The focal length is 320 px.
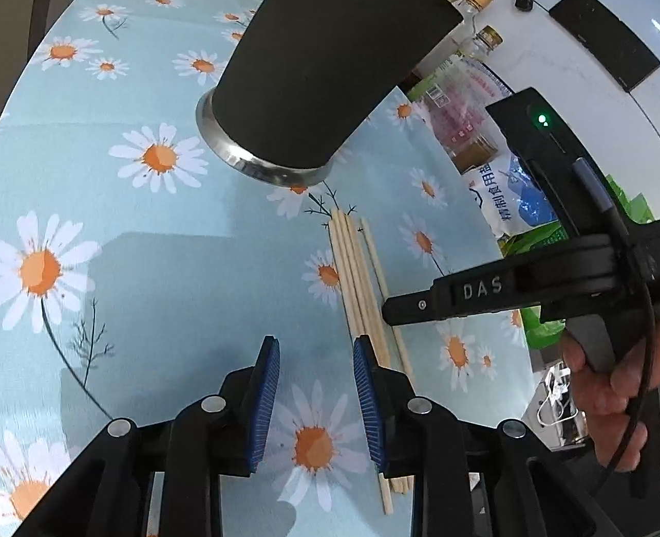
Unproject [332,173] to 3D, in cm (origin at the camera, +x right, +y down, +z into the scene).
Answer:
(0.2, -7.9, 25.7)

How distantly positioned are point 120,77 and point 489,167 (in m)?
0.398

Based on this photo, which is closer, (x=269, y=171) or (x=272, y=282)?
(x=272, y=282)

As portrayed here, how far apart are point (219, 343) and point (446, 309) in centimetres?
10.6

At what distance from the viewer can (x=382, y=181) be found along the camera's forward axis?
0.299m

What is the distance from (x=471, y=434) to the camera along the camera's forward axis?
72 mm

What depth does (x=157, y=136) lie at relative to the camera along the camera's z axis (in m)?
0.169

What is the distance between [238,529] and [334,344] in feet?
0.376

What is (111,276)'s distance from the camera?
0.122 meters

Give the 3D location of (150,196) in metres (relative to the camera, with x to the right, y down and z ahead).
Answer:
(-0.098, -0.040, 0.151)

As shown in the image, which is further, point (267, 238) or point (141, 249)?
point (267, 238)

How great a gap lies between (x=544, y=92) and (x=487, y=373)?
388 mm

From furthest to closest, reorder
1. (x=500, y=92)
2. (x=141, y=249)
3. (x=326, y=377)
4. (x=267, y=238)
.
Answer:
(x=500, y=92), (x=267, y=238), (x=326, y=377), (x=141, y=249)

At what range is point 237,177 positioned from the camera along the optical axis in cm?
19.4

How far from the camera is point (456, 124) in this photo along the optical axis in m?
0.357

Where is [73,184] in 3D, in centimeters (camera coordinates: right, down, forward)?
(-13.6, -4.5, 12.3)

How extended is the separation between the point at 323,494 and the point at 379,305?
12.7 centimetres

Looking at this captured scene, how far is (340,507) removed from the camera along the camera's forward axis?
0.132 metres

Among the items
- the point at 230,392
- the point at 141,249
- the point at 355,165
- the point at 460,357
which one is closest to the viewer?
the point at 230,392

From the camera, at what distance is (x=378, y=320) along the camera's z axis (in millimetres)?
207

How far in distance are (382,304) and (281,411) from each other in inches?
4.13

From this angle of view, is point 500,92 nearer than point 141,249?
No

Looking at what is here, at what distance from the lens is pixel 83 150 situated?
133 mm
